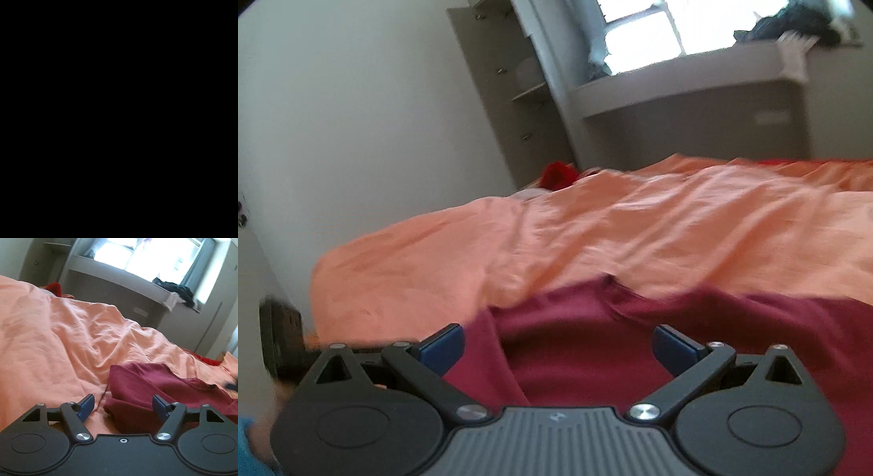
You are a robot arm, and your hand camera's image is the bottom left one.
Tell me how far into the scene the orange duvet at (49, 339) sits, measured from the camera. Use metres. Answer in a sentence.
It's 0.242 m away.
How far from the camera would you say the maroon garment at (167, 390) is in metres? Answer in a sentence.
That's 0.257 m.
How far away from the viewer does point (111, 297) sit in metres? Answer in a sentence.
It's 1.969 m away.
